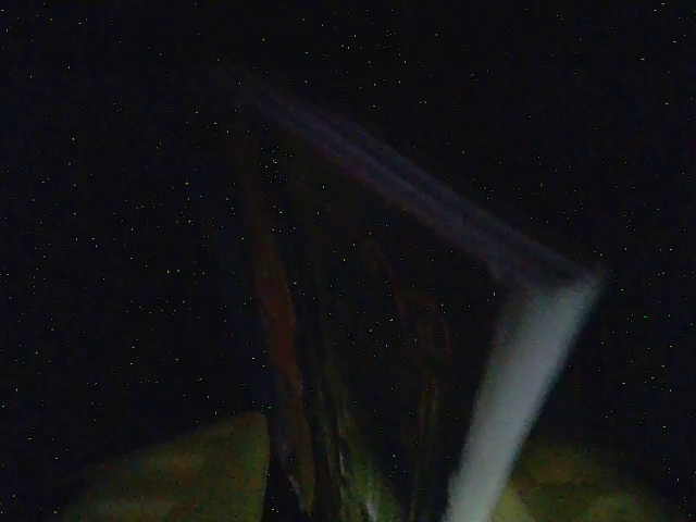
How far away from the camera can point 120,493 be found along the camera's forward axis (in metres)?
0.06

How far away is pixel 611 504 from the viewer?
0.189 ft

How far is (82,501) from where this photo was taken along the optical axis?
0.06 metres

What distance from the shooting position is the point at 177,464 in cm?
7.2

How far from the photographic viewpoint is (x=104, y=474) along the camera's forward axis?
0.216 feet

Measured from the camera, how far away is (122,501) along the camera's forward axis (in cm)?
6.0

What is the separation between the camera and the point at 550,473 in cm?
6.4

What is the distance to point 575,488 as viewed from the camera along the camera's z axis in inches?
2.33

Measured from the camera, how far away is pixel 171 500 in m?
0.06
